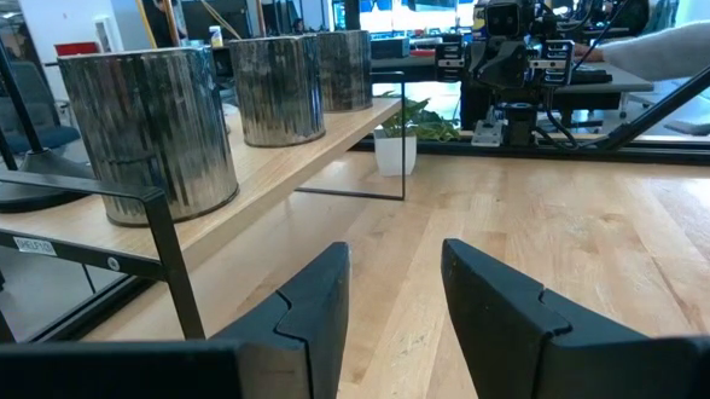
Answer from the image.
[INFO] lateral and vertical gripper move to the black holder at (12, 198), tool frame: left by 221mm and down by 33mm
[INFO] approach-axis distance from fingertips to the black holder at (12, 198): 123mm
